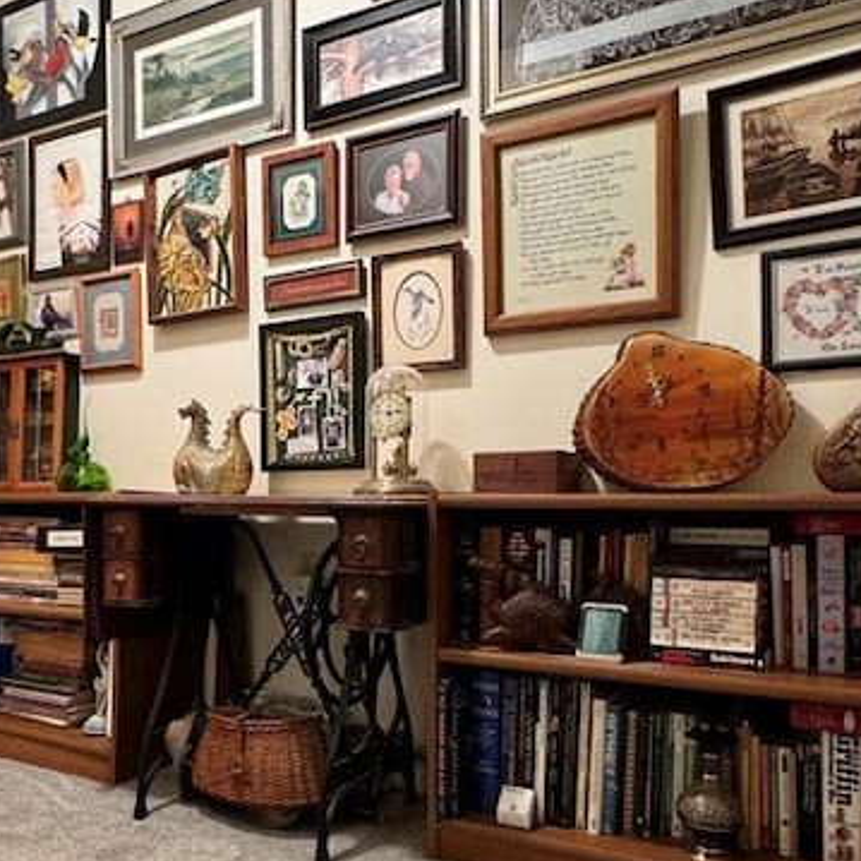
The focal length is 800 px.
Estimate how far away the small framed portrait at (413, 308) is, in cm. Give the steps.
Edge pixels: (423, 247), (423, 374)
True size ≈ 33.3 cm
Apparent size = 374 - 247 = 127 px
Depth = focal length · true size / apparent size = 800 · 33.3 / 127 = 209.8 cm
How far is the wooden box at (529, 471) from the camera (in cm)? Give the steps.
Edge pixels: (471, 474), (585, 471)
True size ≈ 24.5 cm
Apparent size = √((585 - 471)² + (474 - 471)²) = 114 px
Depth = focal length · true size / apparent size = 800 · 24.5 / 114 = 171.9 cm
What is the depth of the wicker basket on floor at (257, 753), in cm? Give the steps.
Edge pixels: (187, 760), (326, 760)
True size ≈ 31.3 cm
Apparent size = 326 - 187 = 139 px
Depth = focal length · true size / apparent size = 800 · 31.3 / 139 = 180.1 cm
